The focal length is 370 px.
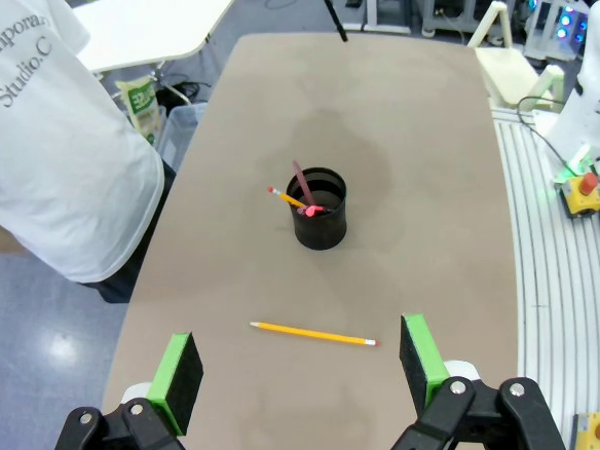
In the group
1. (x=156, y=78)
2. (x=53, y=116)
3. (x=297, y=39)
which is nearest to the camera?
(x=53, y=116)

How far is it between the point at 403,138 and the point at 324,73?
0.819 feet

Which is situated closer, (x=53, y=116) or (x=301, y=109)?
(x=53, y=116)

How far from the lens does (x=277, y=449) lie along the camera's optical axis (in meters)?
0.431

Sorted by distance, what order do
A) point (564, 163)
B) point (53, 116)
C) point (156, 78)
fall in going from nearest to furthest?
1. point (53, 116)
2. point (564, 163)
3. point (156, 78)

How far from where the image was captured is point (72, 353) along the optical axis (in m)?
1.478

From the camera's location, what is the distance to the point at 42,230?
551mm

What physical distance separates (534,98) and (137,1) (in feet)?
4.648

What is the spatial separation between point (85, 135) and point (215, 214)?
0.894 feet

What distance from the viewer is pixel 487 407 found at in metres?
0.089

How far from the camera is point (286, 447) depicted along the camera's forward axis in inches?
17.00

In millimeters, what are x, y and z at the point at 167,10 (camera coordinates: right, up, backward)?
(-442, 726, -1062)

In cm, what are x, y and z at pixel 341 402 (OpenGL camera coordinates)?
(5.6, -23.5, -45.6)

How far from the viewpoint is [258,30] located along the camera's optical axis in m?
2.573

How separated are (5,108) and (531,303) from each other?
3.084 ft

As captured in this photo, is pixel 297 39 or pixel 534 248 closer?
pixel 534 248

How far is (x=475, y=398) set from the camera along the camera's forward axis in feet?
0.302

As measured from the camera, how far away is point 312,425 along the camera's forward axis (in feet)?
1.456

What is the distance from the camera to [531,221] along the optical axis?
693 millimetres

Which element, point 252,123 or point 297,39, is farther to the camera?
point 297,39

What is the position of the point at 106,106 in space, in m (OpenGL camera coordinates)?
(-0.365, 0.226, -0.616)

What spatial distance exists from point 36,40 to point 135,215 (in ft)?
1.322

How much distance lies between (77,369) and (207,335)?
1.386 metres
